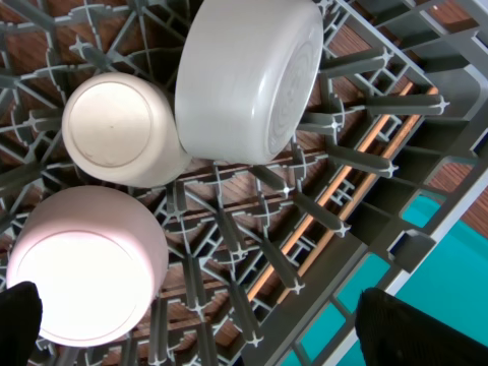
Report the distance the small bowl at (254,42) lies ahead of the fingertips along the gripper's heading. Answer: About 10.3 centimetres along the axis.
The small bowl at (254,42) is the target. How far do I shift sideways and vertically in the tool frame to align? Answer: It's 2.7 centimetres to the right and 6.3 centimetres up in the gripper's frame.
